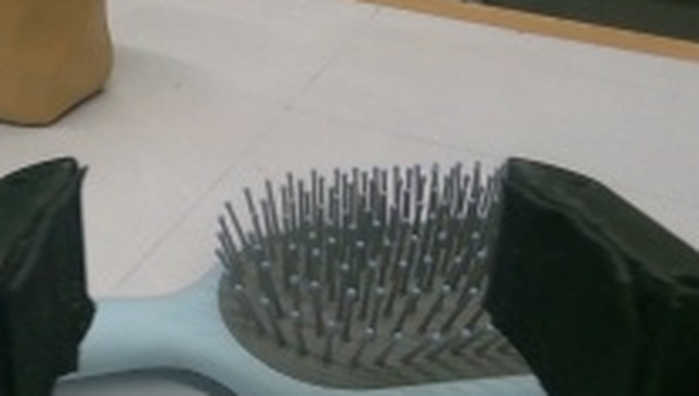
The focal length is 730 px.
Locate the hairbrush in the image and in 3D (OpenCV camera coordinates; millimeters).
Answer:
(193, 337), at (-38, 34, 173)

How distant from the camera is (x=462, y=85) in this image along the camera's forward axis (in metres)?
0.356

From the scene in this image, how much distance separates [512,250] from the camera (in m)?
0.104

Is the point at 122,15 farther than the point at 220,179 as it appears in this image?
Yes

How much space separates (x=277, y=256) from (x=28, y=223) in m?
0.106

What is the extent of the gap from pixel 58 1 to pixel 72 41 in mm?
18

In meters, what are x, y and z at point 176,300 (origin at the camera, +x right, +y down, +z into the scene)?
(-0.044, 0.026, 0.181)

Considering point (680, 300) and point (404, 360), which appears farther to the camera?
point (404, 360)

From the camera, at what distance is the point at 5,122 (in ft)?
0.915

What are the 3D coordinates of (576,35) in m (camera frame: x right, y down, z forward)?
(0.134, -0.099, 0.468)

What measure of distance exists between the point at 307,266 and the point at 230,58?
20.1cm

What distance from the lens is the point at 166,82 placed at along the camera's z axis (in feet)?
1.072

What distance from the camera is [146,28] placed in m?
0.380

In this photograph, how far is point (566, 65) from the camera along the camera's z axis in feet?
1.273

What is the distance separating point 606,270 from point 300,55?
299 millimetres

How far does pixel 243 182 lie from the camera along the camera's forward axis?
10.42 inches

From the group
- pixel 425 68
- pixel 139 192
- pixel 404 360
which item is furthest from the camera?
pixel 425 68

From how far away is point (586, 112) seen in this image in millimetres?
342
